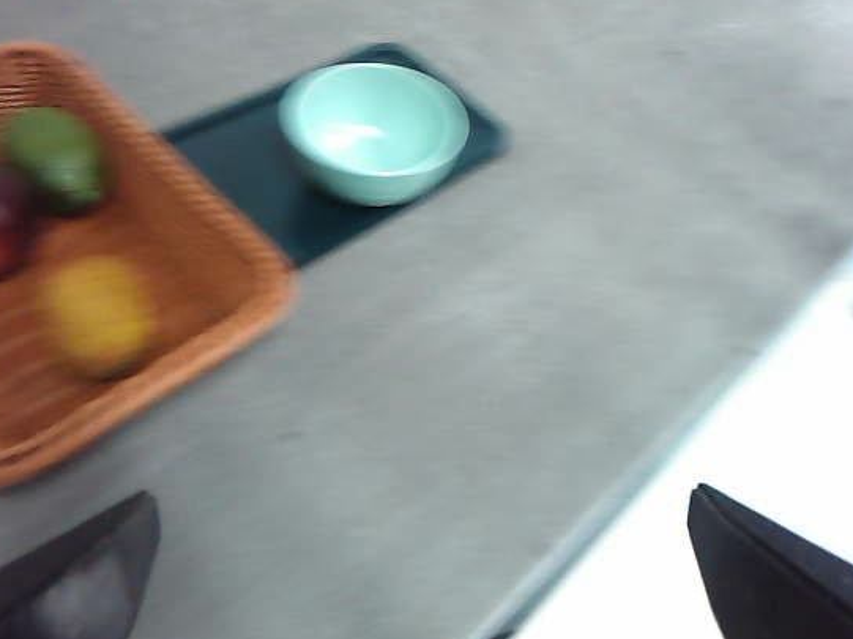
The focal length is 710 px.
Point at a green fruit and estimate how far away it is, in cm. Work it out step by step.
Location: (48, 141)
Edges: (20, 109), (97, 201)
Span in the image = √((97 - 20)² + (201 - 109)²) = 120 px
Actual span ≈ 7.3 cm
Distance = focal length · actual span / span in the image = 710 · 7.3 / 120 = 43.2 cm
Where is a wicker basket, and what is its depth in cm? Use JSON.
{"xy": [2, 412], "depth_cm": 39.1}
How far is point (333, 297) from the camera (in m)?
0.481
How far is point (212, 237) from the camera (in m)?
0.427
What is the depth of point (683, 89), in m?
0.681
